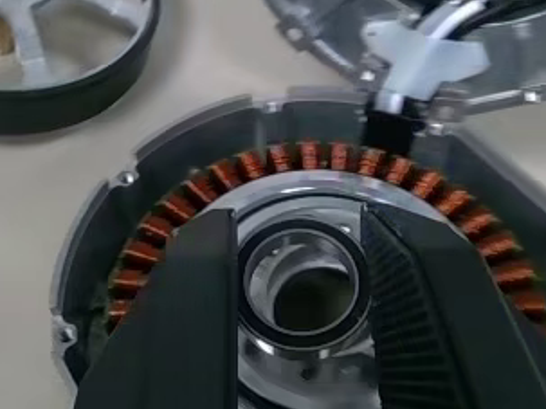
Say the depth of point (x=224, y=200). About 138 mm from the camera.
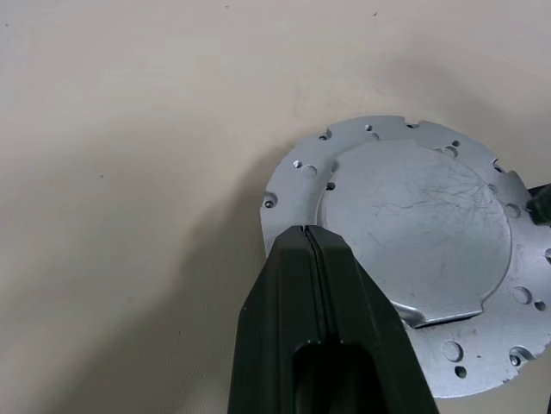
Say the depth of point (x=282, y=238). About 87 mm from the camera.
